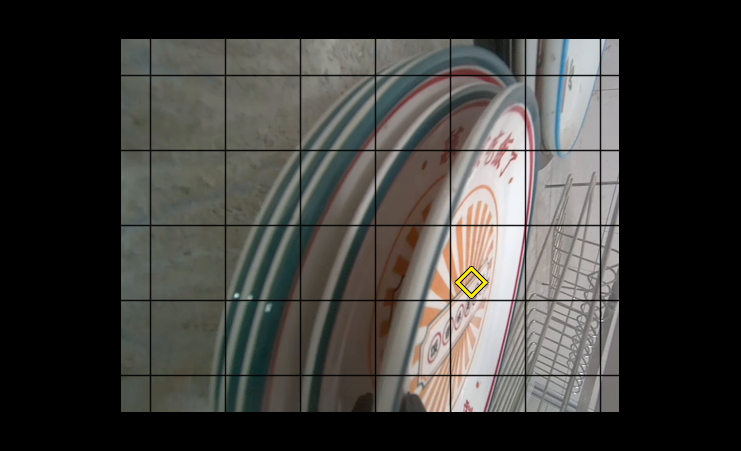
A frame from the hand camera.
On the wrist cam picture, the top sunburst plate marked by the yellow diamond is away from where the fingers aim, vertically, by 0.5 cm up.
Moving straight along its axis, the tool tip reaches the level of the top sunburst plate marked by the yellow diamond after 6.1 cm.
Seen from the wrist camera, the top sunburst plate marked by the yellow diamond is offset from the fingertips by 4.5 cm to the right.
